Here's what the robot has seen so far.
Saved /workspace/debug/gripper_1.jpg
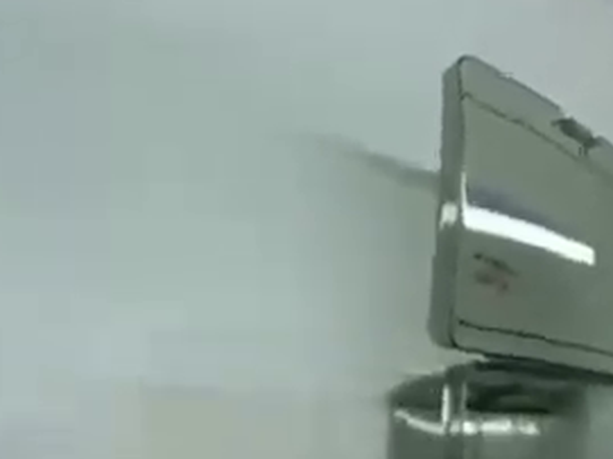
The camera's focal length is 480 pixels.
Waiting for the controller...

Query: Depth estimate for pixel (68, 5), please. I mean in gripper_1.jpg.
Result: About 8.4 in.
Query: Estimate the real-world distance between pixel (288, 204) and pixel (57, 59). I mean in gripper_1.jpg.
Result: About 5.0 in.
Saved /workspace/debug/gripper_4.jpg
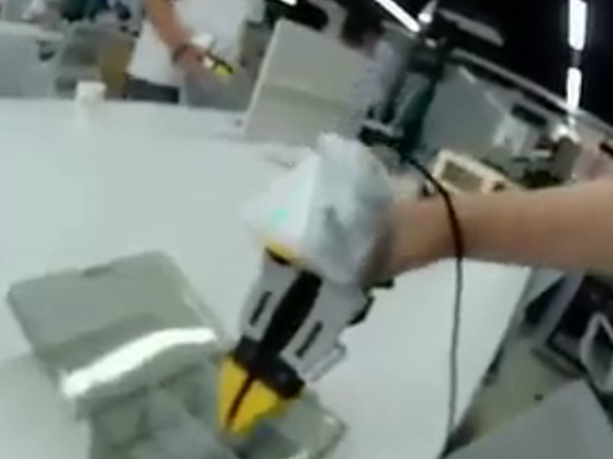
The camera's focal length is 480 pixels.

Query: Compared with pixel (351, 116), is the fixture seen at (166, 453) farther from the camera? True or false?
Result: False.
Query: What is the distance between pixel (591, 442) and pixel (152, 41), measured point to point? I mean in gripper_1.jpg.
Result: About 12.6 in.
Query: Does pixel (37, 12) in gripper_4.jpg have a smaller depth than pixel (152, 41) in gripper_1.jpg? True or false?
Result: False.
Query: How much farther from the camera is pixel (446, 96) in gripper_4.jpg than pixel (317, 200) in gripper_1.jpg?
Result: 205.8 in.
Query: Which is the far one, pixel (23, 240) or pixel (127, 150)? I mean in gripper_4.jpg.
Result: Pixel (127, 150).
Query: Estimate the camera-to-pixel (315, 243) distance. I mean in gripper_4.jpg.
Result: About 10.2 in.
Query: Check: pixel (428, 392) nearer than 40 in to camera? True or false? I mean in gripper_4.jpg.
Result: True.
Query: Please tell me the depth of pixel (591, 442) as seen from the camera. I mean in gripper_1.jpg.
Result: About 8.8 in.
